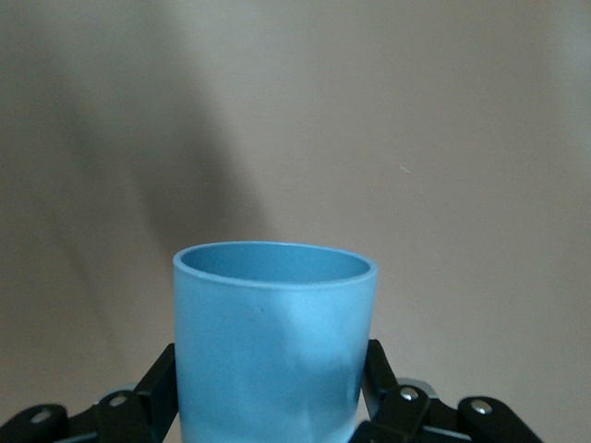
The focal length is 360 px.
Q1. Along the viewing direction, how far away is point x=508, y=377?
A1. 349 mm

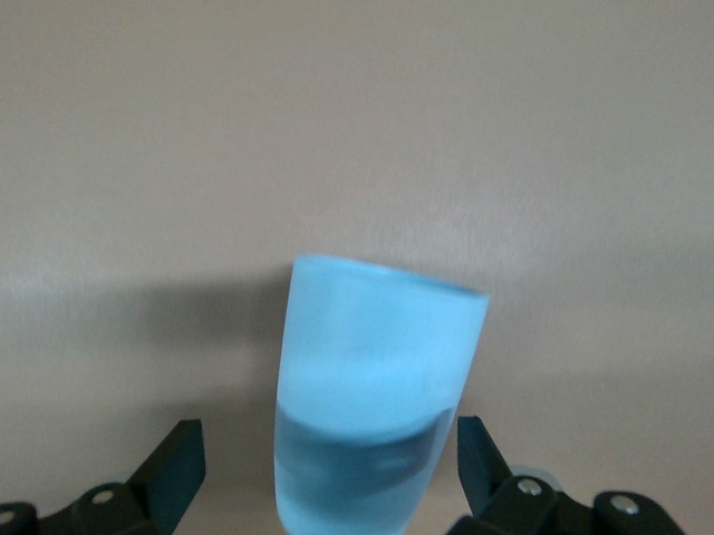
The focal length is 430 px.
Q2. Along the viewing direction, how far away is point x=648, y=206?
A2. 212 mm

